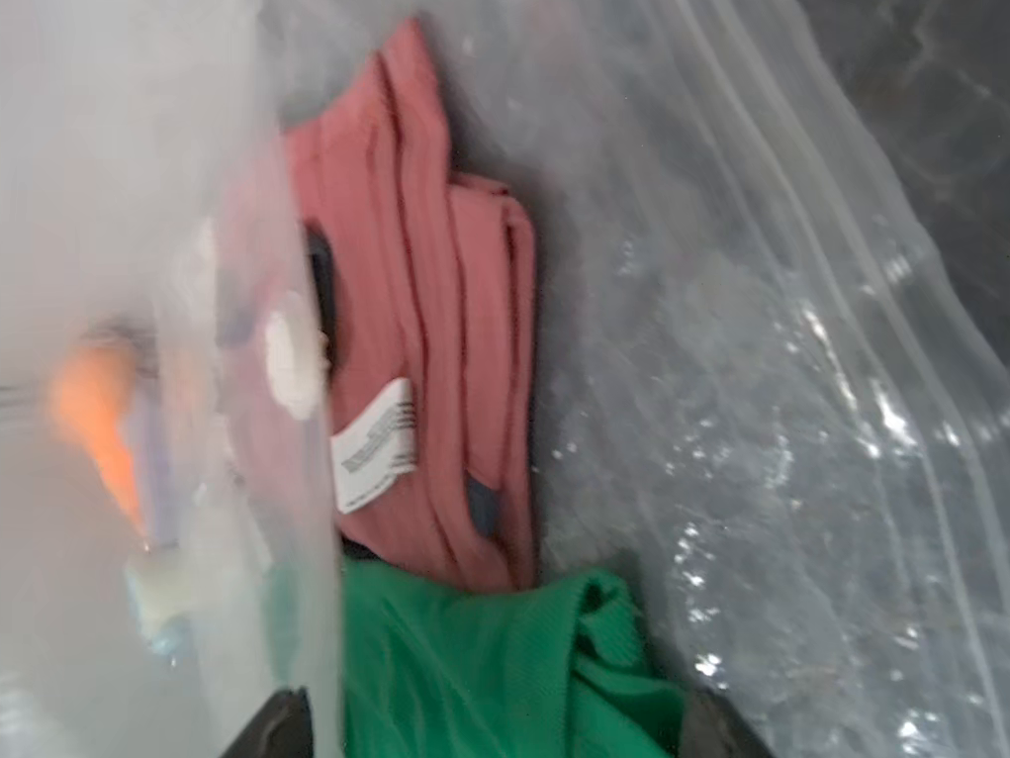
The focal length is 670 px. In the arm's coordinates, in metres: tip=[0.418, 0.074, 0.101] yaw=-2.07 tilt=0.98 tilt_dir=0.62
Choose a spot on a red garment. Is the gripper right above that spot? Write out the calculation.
Red garment: at (432, 261)
Going straight down, the gripper lands at: (826, 571)
Error right in the image ≈ -0.143 m
Error up in the image ≈ 0.063 m
Image right, in the arm's axes = (cos(yaw), sin(yaw)) = (cos(-2.07), sin(-2.07)) = (-0.479, -0.878)
Image up, in the arm's axes = (-sin(yaw), cos(yaw)) = (0.878, -0.479)
Move = error right · image right + error up · image up = -0.143 · (-0.479, -0.878) + 0.063 · (0.878, -0.479) = (0.124, 0.095) m
New position = tip + move = (0.418, 0.074) + (0.124, 0.095) = (0.542, 0.169) m
Distance to move = √(0.124² + 0.095²) = 0.156 m
Lined up (within 0.02 m)? 0.156 ≥ 0.02, so no
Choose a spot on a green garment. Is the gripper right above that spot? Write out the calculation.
Green garment: at (514, 650)
Going straight down, the gripper lands at: (826, 571)
Error right in the image ≈ -0.093 m
Error up in the image ≈ -0.053 m
Image right, in the arm's axes = (cos(yaw), sin(yaw)) = (cos(-2.07), sin(-2.07)) = (-0.479, -0.878)
Image up, in the arm's axes = (-sin(yaw), cos(yaw)) = (0.878, -0.479)
Move = error right · image right + error up · image up = -0.093 · (-0.479, -0.878) + (-0.053) · (0.878, -0.479) = (-0.002, 0.107) m
New position = tip + move = (0.418, 0.074) + (-0.002, 0.107) = (0.416, 0.181) m
Distance to move = √((-0.002)² + 0.107²) = 0.107 m
Lined up (within 0.02 m)? 0.107 ≥ 0.02, so no
